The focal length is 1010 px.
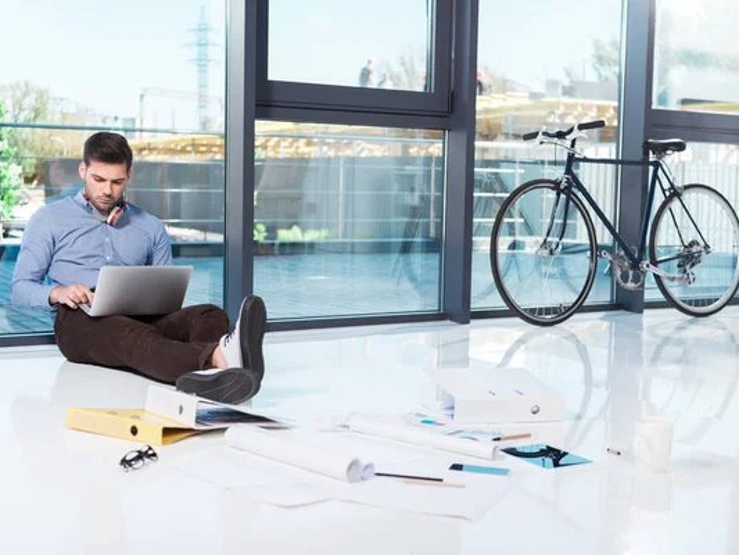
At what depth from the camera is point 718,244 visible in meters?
4.76

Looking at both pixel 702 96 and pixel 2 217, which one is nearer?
pixel 2 217

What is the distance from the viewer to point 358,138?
165 inches

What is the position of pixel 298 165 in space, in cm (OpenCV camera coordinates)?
(-28, -45, 407)

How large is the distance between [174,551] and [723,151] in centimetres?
427

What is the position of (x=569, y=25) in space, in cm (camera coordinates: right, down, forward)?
(92, -115, 465)

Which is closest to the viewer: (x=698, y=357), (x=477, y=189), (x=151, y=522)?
(x=151, y=522)

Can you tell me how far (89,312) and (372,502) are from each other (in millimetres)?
1524

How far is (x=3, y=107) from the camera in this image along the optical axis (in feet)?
11.6

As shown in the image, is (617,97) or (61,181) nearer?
(61,181)

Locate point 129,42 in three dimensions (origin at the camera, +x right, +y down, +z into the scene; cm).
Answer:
(-88, -87, 373)

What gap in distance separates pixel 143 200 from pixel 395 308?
1.18 metres

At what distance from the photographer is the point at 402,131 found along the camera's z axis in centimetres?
429

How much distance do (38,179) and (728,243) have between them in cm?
308

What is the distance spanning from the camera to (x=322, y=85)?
159 inches

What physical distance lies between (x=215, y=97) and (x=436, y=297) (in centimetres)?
130

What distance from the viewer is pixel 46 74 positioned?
3.58m

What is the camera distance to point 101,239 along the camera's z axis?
10.7 feet

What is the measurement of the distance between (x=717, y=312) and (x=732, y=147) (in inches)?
36.9

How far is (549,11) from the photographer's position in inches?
180

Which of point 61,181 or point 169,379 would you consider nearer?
point 169,379

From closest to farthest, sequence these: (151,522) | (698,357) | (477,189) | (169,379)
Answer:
(151,522)
(169,379)
(698,357)
(477,189)

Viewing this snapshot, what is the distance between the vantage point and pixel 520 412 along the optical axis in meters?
2.46
